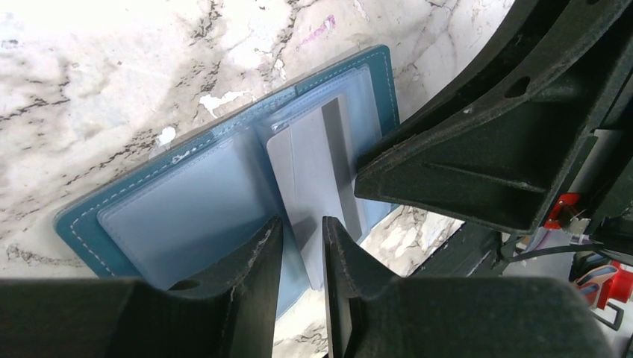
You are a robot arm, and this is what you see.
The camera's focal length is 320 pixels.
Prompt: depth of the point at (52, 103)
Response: 95 millimeters

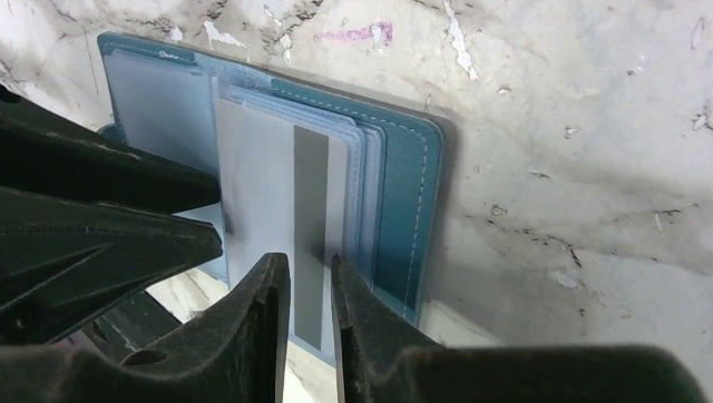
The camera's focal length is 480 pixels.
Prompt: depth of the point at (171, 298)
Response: 271 millimeters

